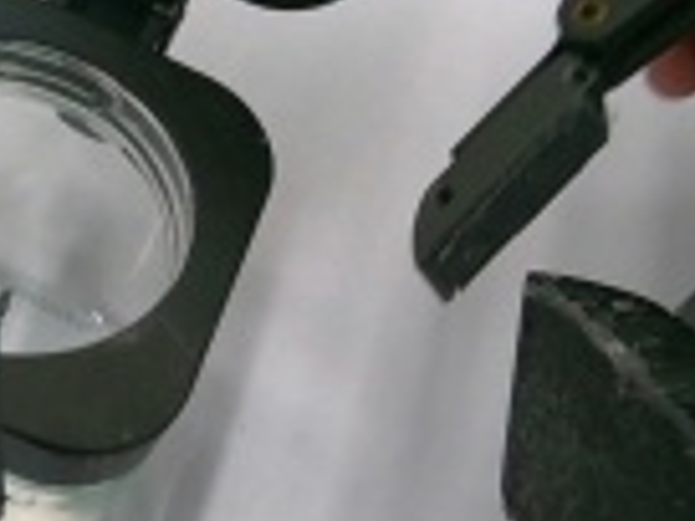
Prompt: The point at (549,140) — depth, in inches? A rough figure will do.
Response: 7

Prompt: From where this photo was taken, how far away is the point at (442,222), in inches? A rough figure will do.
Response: 7

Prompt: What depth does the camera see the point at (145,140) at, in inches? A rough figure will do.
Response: 7

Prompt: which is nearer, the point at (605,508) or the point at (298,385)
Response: point at (605,508)

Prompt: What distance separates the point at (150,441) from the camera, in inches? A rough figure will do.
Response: 6

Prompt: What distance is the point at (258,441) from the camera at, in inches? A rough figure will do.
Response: 10

